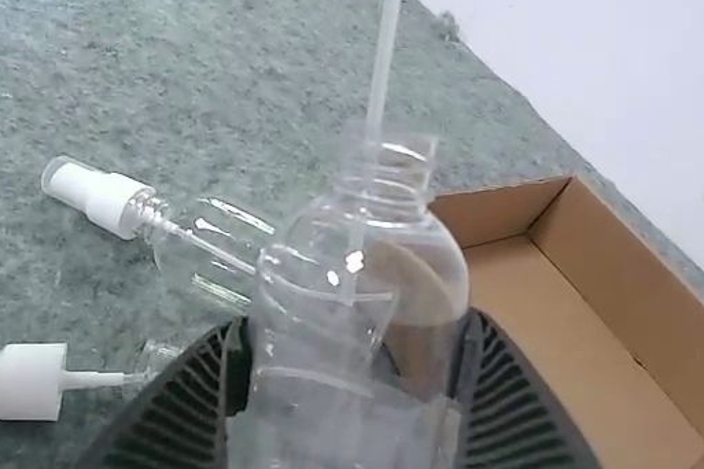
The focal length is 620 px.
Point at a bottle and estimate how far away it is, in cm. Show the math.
Pixel: (358, 307)
Endpoints: (250, 323), (455, 350)
Size in the image = √((455 − 250)² + (350 − 323)²) = 207 px
Actual size ≈ 4.3 cm
Depth = focal length × actual size / size in the image = 620 × 4.3 / 207 = 12.9 cm
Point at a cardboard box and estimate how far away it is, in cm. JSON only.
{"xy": [675, 405], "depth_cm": 33.5}
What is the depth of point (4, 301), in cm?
21.9
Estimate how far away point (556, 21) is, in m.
0.52
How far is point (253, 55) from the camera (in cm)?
40.9
